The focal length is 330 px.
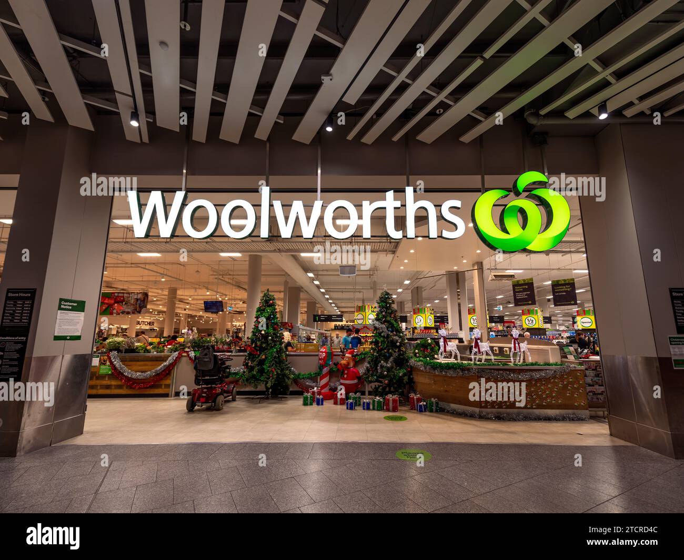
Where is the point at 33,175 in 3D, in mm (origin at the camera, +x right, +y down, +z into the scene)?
(-4246, -1433, 4574)

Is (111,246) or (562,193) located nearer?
(562,193)

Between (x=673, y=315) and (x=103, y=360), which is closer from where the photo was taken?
(x=673, y=315)

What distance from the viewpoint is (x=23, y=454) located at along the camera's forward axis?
4.04 meters

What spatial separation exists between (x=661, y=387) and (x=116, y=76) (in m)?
7.40

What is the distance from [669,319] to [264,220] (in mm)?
5189

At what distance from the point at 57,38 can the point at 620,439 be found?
8.29 m

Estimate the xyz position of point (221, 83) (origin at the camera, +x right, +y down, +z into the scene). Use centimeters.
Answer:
(-167, -272, 460)

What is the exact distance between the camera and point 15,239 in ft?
14.4

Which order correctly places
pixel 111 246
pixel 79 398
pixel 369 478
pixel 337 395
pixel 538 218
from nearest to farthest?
1. pixel 369 478
2. pixel 538 218
3. pixel 79 398
4. pixel 337 395
5. pixel 111 246

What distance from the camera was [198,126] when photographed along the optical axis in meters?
4.71

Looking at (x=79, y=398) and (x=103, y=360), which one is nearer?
(x=79, y=398)

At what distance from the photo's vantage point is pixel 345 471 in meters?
3.47

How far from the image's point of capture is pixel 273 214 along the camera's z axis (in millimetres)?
8656

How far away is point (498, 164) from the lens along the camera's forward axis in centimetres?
509

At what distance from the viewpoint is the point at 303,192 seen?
531cm

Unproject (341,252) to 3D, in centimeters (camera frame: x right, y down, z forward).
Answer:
(-1, -88, 1050)

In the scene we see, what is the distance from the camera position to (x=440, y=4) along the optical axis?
3600 mm

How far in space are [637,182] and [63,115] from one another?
321 inches

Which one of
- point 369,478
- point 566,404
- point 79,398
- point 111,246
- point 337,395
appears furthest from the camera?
point 111,246

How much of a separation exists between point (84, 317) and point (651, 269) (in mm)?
7838

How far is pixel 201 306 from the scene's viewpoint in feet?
109

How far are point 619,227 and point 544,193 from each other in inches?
63.7
